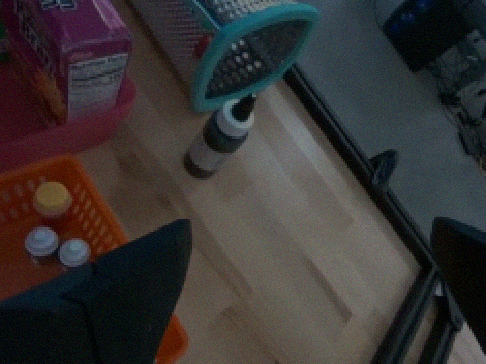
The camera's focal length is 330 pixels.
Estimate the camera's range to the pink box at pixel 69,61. 18.3 cm.
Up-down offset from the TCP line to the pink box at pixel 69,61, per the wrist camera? Up: 5.4 cm.
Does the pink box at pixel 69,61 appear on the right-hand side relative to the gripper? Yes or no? No.
